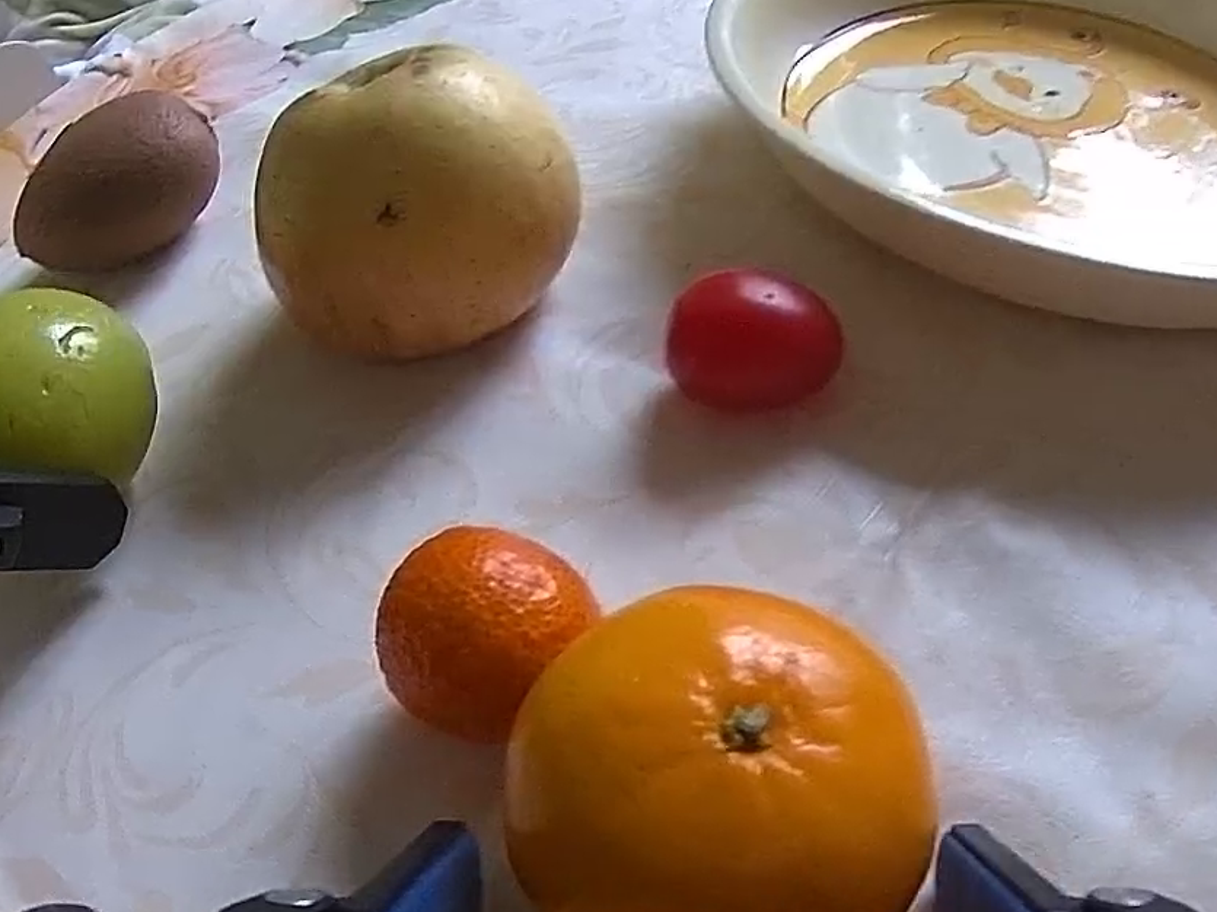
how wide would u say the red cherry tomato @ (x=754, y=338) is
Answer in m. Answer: 0.034 meters
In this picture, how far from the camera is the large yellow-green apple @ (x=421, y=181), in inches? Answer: 7.5 inches
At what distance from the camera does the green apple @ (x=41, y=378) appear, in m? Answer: 0.175 meters
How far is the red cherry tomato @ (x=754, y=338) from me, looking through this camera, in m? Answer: 0.199 meters
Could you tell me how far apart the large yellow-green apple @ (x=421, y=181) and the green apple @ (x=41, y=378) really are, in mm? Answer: 82 millimeters
